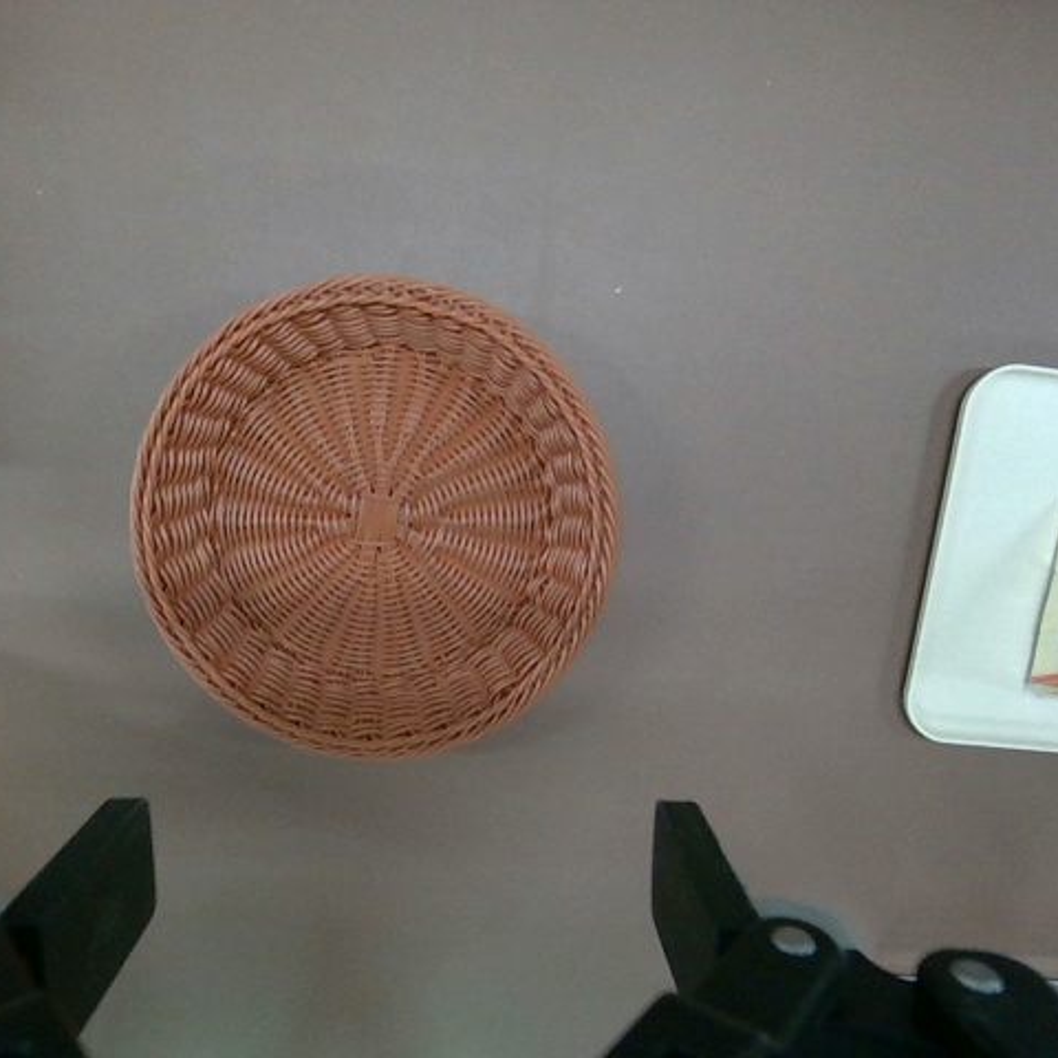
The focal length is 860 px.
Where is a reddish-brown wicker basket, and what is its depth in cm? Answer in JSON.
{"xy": [375, 505], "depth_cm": 55.7}
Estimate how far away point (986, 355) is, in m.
0.574
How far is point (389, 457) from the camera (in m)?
0.552
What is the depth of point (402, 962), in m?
0.622
